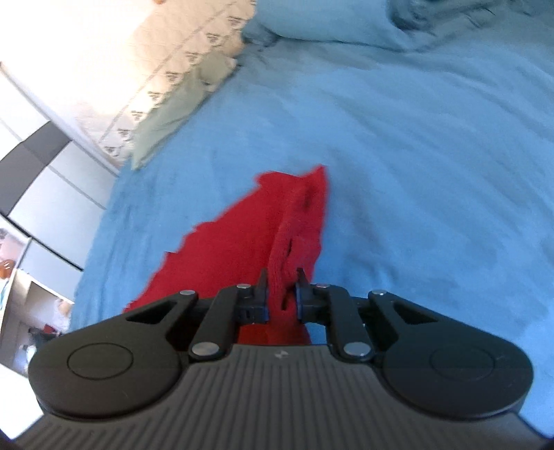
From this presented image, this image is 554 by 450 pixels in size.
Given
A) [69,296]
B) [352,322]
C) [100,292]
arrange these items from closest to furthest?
[352,322]
[100,292]
[69,296]

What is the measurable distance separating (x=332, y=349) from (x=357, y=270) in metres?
0.115

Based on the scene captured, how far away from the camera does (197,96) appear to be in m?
0.899

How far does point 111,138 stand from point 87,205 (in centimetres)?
43.5

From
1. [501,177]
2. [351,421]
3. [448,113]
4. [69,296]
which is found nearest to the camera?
[351,421]

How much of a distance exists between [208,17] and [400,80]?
4.114ft

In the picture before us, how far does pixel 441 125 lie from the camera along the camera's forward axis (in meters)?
0.183

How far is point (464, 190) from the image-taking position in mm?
143

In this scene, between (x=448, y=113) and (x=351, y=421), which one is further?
(x=448, y=113)

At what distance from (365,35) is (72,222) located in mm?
1478

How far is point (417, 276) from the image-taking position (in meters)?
0.138

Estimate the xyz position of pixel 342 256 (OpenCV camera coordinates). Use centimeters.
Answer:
(4.4, 2.7, 18.1)

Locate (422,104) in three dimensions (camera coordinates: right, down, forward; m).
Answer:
(0.139, -0.112, 0.208)

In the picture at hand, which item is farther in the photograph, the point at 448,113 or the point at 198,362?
the point at 448,113

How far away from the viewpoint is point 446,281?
12.3 centimetres

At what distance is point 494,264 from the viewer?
107 mm

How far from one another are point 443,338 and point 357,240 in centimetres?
12.7

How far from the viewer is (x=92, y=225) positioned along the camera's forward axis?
1163mm

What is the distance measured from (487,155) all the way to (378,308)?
15.4 cm

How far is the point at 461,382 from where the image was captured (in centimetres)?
3.8

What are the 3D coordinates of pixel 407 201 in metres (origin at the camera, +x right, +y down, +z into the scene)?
(0.091, -0.013, 0.170)

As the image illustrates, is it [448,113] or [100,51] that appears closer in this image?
[448,113]

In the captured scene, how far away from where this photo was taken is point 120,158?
4.490 feet
